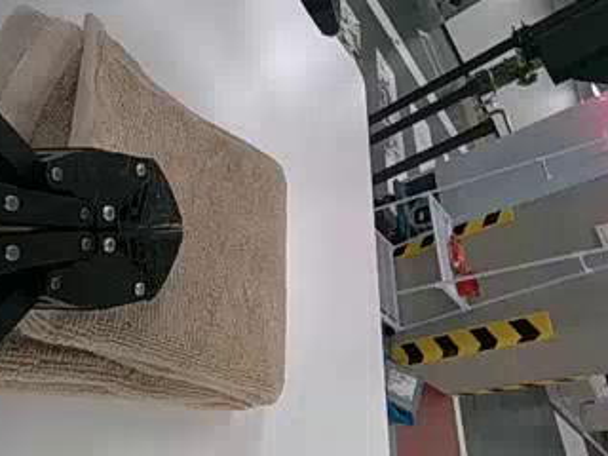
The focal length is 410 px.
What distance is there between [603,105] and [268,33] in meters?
2.408

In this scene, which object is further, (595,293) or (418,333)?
(418,333)

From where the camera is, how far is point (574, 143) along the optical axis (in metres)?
2.158

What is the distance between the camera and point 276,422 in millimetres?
299

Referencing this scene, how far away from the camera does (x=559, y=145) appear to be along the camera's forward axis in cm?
221.5

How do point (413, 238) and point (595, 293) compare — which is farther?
point (413, 238)

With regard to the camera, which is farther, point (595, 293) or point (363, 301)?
point (595, 293)

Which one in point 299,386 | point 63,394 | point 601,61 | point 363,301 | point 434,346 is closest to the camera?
point 63,394

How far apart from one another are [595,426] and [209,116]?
8689mm

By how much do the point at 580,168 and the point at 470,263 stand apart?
72.8 centimetres

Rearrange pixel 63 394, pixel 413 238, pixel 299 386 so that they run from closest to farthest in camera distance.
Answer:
pixel 63 394, pixel 299 386, pixel 413 238

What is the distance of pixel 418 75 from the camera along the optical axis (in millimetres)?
5938

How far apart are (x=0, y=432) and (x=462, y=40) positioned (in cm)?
1286.6

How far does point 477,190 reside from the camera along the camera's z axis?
2367 millimetres

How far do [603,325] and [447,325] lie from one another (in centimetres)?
66.8

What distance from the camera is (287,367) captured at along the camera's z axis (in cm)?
32.9

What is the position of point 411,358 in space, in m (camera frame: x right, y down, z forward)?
(0.569, 0.690, 2.165)

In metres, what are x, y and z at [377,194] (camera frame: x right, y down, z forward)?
(0.502, -0.228, 2.815)

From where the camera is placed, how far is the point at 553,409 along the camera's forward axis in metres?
5.531

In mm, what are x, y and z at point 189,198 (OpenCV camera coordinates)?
(-73, -19, 266)

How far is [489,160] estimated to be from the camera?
245.8 cm

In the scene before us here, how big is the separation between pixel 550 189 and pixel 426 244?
2.342 feet

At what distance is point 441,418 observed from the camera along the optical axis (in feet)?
8.186
